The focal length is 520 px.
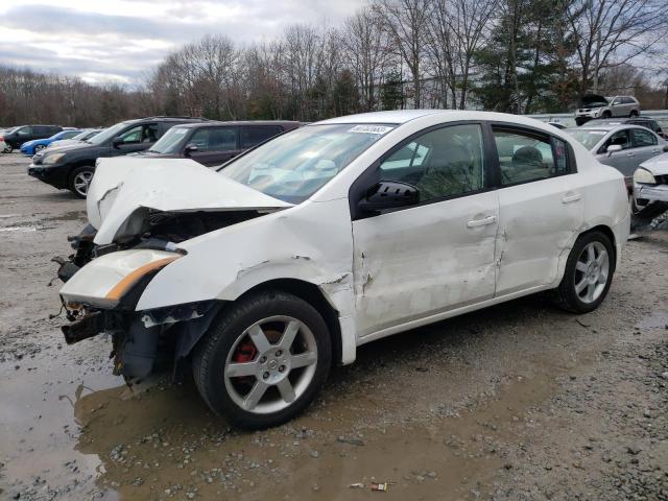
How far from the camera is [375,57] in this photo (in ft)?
134

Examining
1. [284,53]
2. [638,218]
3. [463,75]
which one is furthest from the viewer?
[284,53]

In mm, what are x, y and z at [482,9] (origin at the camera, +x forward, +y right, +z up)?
(36344, 10429, 16870)

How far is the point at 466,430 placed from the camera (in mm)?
2959

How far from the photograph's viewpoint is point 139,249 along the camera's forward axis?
2.82 meters

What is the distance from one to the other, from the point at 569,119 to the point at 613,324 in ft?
80.4

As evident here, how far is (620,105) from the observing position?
88.3 feet

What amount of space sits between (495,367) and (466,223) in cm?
106

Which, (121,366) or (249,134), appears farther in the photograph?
(249,134)

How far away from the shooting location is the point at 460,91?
38438 mm

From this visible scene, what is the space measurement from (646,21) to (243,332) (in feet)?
134

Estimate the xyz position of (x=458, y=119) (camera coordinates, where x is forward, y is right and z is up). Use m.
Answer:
(3.72, 0.90, 0.94)

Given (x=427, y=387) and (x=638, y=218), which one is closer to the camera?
(x=427, y=387)

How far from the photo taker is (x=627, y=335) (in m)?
4.18

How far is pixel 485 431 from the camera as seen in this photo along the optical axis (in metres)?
2.95

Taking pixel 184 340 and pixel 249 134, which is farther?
pixel 249 134

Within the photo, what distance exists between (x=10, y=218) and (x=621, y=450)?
34.1 feet

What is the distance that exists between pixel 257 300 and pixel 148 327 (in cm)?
56

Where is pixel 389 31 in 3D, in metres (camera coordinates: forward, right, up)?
(38.41, 4.14, 16.20)

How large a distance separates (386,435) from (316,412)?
47 cm

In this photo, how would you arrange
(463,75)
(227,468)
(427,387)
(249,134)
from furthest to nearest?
(463,75) > (249,134) > (427,387) > (227,468)

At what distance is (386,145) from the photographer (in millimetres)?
3299

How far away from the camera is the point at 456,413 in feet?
10.2
